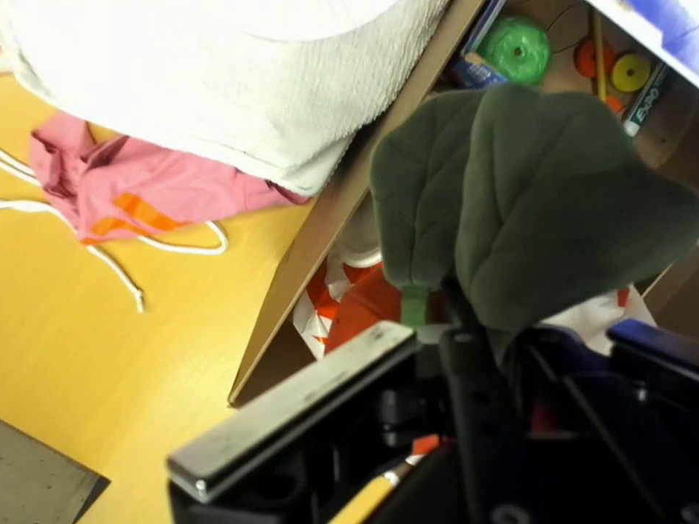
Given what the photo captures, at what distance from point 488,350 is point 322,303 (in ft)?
1.149

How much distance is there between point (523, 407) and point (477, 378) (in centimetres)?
3.5

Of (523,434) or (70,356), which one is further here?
(70,356)

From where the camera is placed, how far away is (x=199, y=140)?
16.41 inches

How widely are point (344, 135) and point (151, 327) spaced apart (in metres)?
0.386

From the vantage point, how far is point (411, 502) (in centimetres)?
8.0

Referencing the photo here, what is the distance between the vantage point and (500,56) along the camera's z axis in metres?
0.430

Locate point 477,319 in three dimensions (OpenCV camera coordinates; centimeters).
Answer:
(3.3, 1.5, 13.7)

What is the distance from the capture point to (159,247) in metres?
0.615

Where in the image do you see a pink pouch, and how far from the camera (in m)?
(139, 182), 0.528 m

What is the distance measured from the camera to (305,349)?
487 mm

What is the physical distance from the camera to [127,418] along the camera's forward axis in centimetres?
71.7

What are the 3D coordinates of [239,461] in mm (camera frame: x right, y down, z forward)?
(-17, 32, 86)

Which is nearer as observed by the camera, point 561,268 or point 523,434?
point 523,434

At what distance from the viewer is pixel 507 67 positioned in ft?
1.418

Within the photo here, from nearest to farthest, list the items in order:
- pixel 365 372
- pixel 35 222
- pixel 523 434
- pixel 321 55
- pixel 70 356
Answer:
pixel 523 434 < pixel 365 372 < pixel 321 55 < pixel 35 222 < pixel 70 356

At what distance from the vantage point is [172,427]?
2.364 ft

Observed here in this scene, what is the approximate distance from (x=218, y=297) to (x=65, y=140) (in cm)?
22.7
